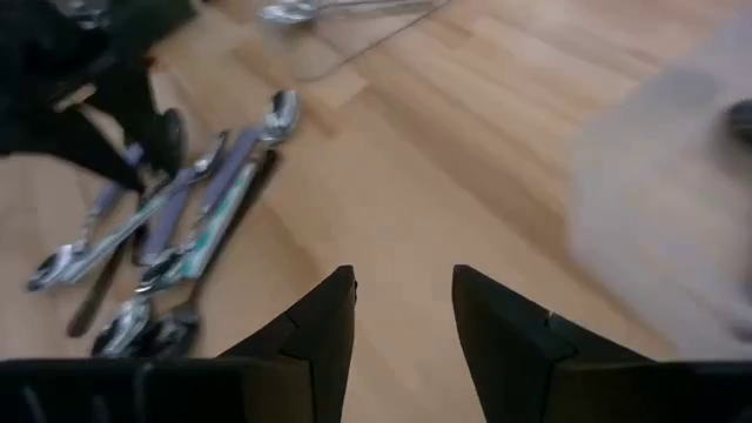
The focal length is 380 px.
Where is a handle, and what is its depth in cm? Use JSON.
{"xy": [223, 180], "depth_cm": 31.7}
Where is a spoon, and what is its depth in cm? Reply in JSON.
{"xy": [42, 280], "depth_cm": 30.7}
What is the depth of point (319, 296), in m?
0.082
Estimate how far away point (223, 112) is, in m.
0.376
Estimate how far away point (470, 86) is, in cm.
30.9
